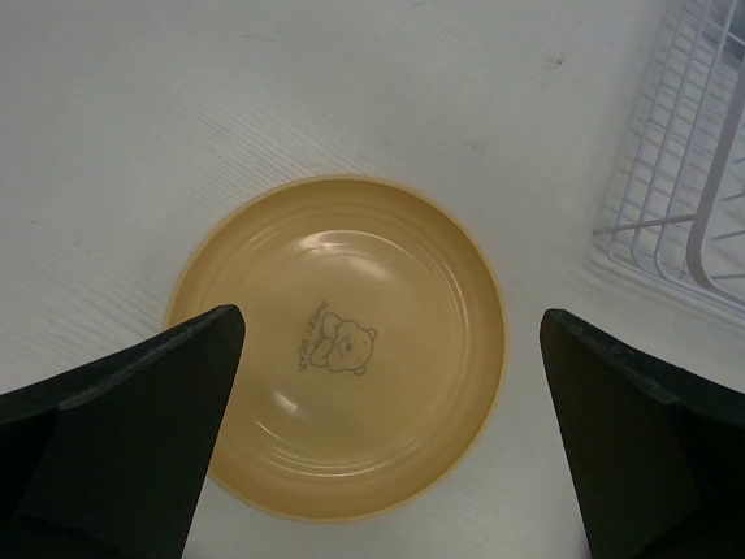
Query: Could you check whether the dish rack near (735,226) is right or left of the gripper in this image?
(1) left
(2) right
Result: (2) right
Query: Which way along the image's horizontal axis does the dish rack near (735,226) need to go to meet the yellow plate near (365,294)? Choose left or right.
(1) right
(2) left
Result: (2) left
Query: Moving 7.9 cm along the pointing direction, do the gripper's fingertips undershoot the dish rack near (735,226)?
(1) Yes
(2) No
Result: (1) Yes
